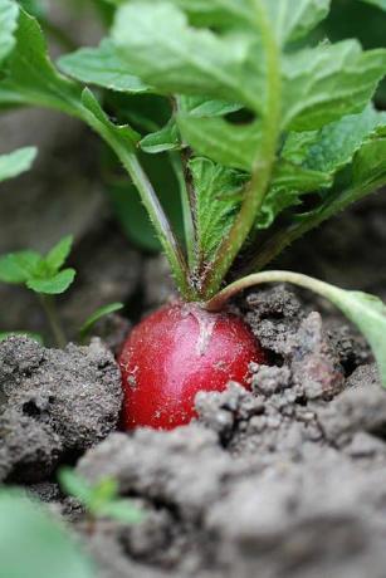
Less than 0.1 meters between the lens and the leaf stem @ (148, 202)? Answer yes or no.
No.
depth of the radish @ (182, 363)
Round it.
24 centimeters.
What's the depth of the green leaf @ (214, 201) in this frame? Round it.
25 centimeters.
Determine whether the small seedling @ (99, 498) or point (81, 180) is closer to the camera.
The small seedling @ (99, 498).
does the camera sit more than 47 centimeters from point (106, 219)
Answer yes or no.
No.
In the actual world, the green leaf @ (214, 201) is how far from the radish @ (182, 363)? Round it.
3 centimeters.
